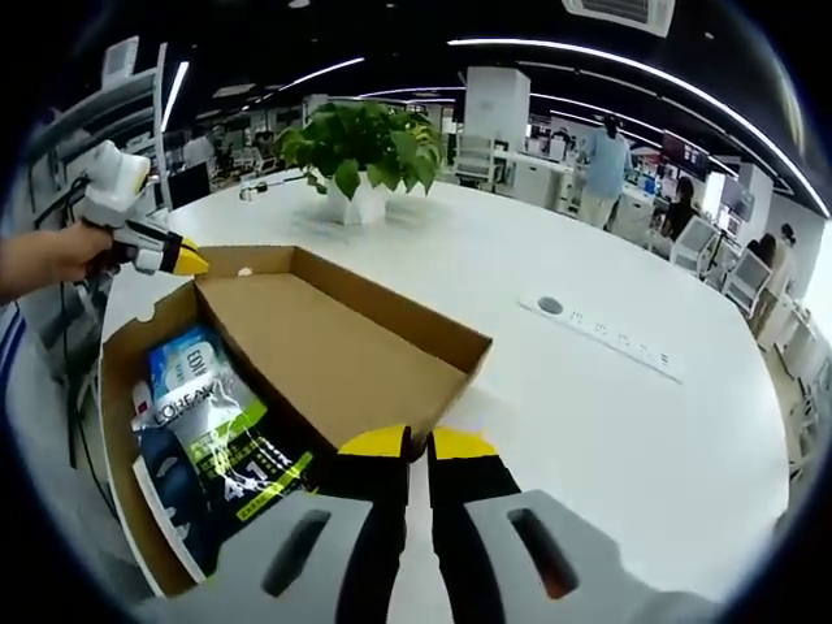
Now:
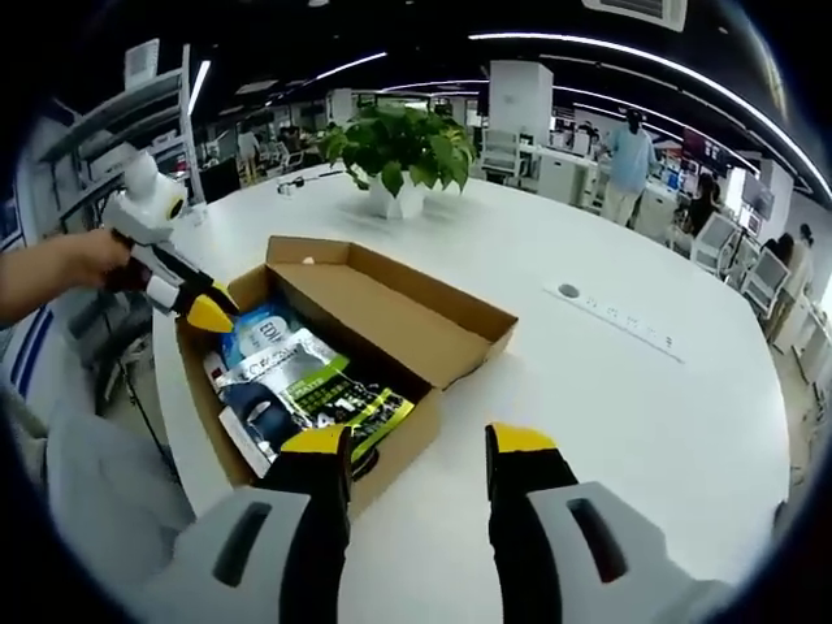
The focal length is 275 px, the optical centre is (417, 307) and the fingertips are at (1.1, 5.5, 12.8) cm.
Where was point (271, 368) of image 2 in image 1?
[183, 412]
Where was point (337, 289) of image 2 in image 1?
[265, 310]
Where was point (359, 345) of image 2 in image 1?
[269, 392]
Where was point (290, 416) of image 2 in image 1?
[196, 478]
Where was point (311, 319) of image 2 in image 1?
[233, 350]
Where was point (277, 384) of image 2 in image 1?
[187, 434]
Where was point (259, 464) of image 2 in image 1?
[169, 533]
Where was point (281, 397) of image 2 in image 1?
[189, 452]
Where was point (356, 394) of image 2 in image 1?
[270, 457]
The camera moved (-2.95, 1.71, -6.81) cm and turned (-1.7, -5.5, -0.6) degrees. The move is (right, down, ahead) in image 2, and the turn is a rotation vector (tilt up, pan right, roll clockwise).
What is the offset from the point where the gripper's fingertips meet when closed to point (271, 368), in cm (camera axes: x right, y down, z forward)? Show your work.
In image 1: (183, 412)
Lens distortion: too large to triangulate
Depth by eye ≈ 23.0 cm
Right of the camera ≈ -13.9 cm
Down from the camera ≈ 5.8 cm
From the fingertips = (right, down, depth) - fingertips = (-13.9, 5.8, 23.0) - (1.1, 5.5, 12.8) = (-15.0, 0.3, 10.2) cm
If I closed now, would that point be between the fingertips? no
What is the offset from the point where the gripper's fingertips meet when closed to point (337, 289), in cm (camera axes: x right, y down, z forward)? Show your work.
In image 1: (265, 310)
Lens distortion: too large to triangulate
Depth by eye ≈ 32.6 cm
Right of the camera ≈ -9.8 cm
Down from the camera ≈ -2.3 cm
From the fingertips = (right, down, depth) - fingertips = (-9.8, -2.3, 32.6) - (1.1, 5.5, 12.8) = (-10.9, -7.8, 19.8) cm
If I closed now, would that point be between the fingertips? no
